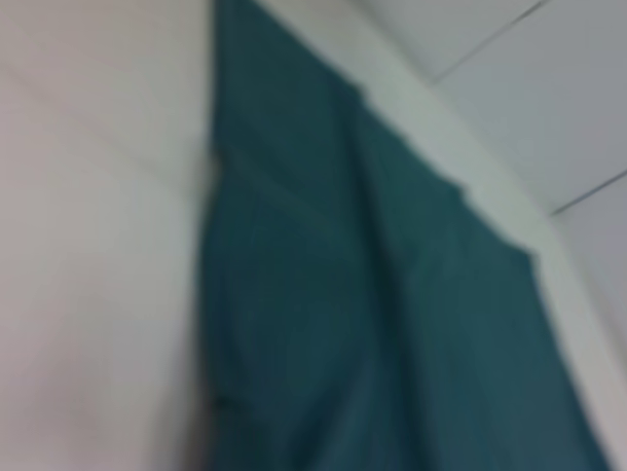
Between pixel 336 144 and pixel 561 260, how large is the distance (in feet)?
2.24

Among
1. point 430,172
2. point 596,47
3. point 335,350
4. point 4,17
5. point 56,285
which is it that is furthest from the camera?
point 596,47

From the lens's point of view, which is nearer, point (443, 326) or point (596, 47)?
point (443, 326)

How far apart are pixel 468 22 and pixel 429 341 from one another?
0.59m

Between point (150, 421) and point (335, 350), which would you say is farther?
point (335, 350)

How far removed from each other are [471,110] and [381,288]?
628 millimetres

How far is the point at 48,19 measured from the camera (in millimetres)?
323

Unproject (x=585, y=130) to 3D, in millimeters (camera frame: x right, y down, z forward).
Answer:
(441, -171, 1036)

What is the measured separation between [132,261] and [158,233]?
27mm

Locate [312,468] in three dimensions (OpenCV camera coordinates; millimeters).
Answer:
(0, 105, 284)

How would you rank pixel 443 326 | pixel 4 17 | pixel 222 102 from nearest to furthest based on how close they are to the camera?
pixel 4 17, pixel 222 102, pixel 443 326

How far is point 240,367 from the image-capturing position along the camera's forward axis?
28.8 cm

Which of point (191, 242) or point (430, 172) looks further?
point (430, 172)

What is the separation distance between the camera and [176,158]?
34.6 centimetres

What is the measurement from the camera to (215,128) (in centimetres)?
39.4

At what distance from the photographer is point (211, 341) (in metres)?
0.29

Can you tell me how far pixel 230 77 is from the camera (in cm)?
44.3

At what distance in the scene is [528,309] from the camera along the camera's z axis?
72.9 cm

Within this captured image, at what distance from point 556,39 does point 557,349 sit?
46.4cm

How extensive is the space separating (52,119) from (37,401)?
0.14 meters

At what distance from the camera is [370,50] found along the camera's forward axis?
83.8cm

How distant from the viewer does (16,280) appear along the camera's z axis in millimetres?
225

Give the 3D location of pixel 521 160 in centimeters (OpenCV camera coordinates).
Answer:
(35.1, -12.6, 107.1)
